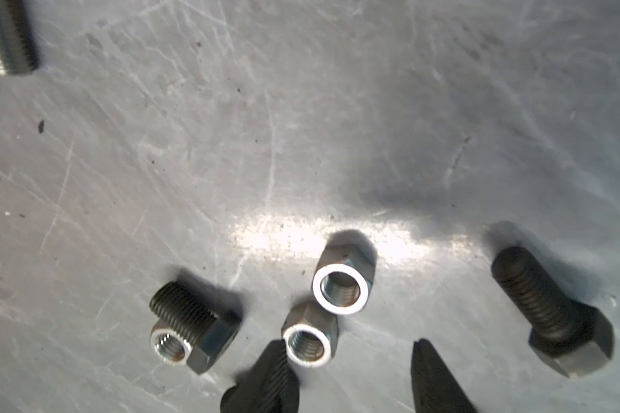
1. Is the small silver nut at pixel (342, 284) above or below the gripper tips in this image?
above
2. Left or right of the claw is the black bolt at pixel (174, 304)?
left
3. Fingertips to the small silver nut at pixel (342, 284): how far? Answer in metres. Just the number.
0.041
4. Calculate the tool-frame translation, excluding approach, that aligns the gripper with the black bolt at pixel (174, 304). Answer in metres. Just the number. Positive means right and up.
(-0.081, -0.026)
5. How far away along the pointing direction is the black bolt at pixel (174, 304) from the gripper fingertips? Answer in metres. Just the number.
0.044
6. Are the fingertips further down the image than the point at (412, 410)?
no
